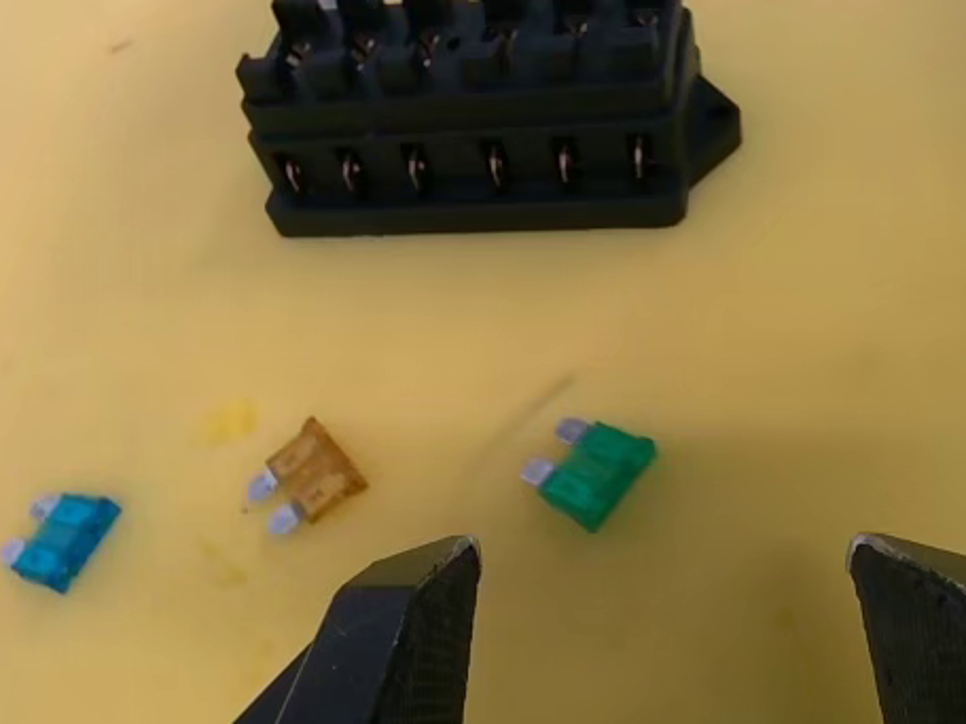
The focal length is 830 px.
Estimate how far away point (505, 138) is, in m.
0.16
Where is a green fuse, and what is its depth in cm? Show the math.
Location: (609, 458)
Endpoints: (555, 507), (616, 428)
Size in the image = sqrt((616 - 555)^2 + (507 - 428)^2) = 100 px
Real size: about 1.7 cm
Depth = focal length * real size / size in the image = 830 * 1.7 / 100 = 14.1 cm
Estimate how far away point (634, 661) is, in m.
0.11
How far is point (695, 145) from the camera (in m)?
0.17
